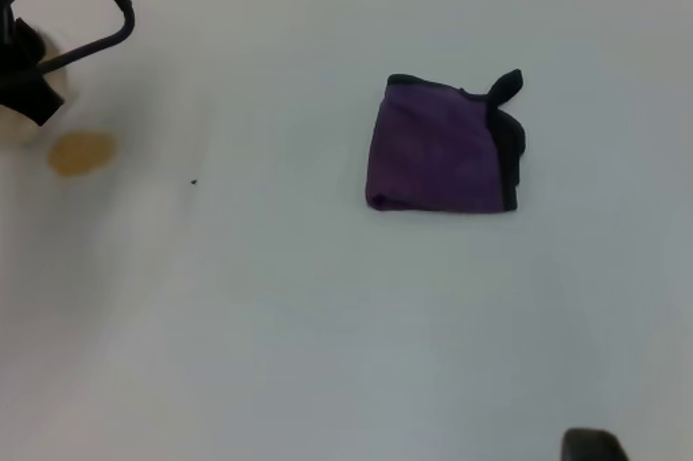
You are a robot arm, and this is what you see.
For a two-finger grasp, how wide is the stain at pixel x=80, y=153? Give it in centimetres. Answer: My estimate is 4.9 cm.
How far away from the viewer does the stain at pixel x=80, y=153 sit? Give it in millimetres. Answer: Estimated at 617 mm.
